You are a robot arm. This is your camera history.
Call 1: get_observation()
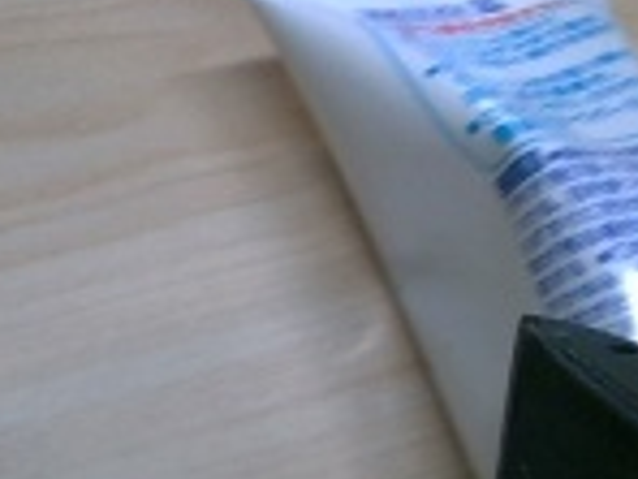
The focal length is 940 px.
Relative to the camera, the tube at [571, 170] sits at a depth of 5 inches.
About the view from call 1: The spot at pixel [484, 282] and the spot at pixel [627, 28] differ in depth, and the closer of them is the spot at pixel [484, 282].
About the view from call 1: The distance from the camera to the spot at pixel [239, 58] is 6 inches.
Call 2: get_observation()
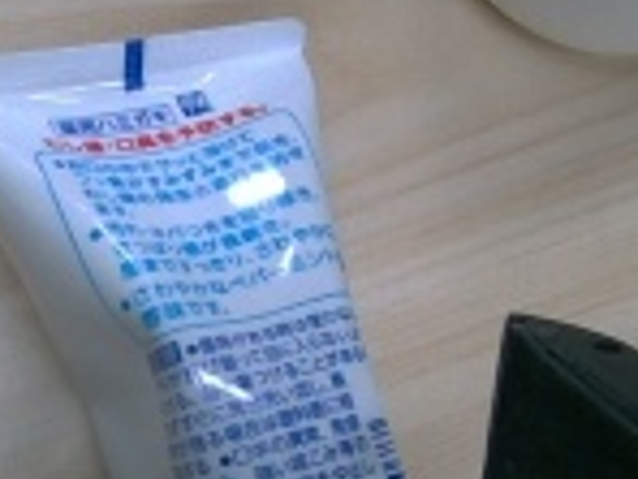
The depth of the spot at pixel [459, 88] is 7 inches.
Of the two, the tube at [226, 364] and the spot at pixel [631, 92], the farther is the spot at pixel [631, 92].
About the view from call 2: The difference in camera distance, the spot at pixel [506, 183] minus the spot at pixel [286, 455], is 3 inches.
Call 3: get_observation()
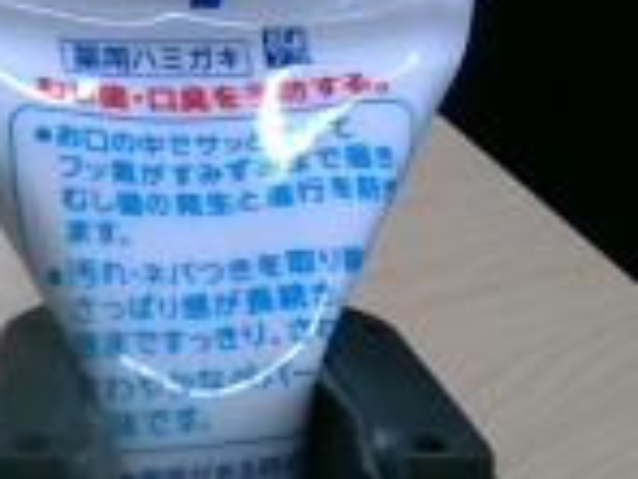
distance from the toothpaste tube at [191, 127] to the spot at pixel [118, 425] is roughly 1 inch
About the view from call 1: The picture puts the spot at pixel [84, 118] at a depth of 6 inches.
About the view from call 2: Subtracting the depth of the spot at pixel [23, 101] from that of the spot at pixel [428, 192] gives 2 inches.
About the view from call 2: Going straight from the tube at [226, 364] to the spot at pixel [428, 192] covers 3 inches.
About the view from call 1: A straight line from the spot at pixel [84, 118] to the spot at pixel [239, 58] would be 1 inch long.
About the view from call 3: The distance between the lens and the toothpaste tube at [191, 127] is 3 inches.
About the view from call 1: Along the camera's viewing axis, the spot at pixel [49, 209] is 5 inches out.
